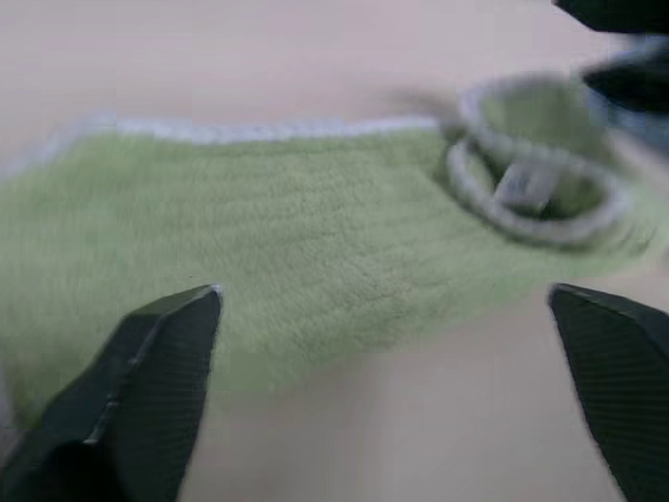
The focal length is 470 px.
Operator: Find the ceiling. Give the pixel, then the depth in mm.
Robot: I can't find the ceiling in this picture.
